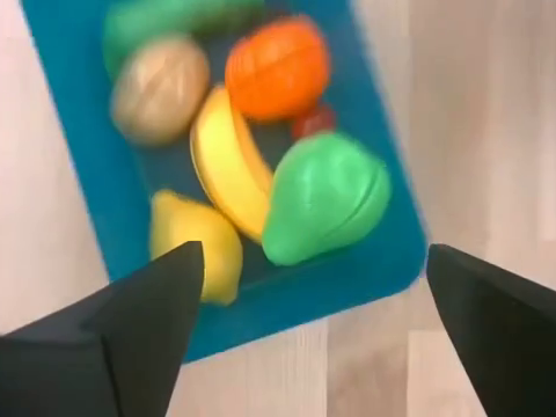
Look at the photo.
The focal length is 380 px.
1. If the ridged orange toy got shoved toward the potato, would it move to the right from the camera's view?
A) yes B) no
B) no
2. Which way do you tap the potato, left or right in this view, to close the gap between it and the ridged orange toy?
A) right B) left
A) right
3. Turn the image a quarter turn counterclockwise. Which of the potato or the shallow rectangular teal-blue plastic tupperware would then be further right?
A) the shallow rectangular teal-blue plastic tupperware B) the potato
A) the shallow rectangular teal-blue plastic tupperware
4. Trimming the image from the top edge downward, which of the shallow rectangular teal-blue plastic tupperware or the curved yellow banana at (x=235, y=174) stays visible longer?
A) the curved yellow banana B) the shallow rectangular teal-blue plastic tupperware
B) the shallow rectangular teal-blue plastic tupperware
